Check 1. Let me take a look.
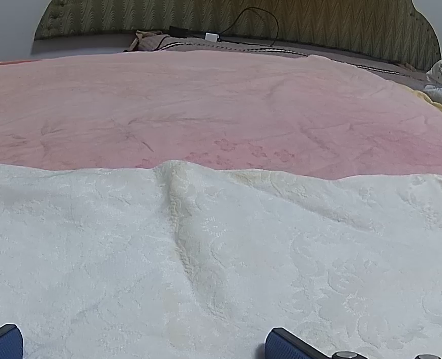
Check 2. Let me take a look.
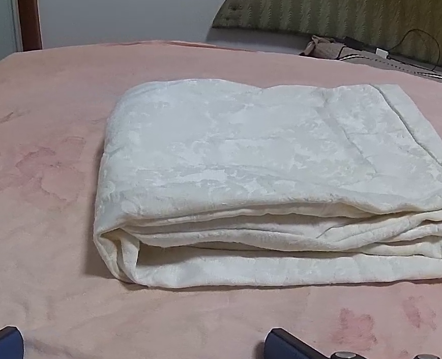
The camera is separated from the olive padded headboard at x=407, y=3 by 1.368 m.
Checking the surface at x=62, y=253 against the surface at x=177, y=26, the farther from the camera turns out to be the surface at x=177, y=26.
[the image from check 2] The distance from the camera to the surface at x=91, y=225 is 0.200 m.
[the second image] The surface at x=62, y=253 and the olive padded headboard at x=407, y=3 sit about 1.709 m from each other.
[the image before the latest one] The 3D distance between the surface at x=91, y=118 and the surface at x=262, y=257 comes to 0.259 m.
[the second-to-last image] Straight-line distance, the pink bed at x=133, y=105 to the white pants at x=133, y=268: 0.281 m.
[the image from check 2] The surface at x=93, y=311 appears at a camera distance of 0.144 m.
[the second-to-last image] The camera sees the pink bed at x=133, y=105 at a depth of 0.423 m.
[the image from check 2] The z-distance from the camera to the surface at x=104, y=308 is 0.145 m.
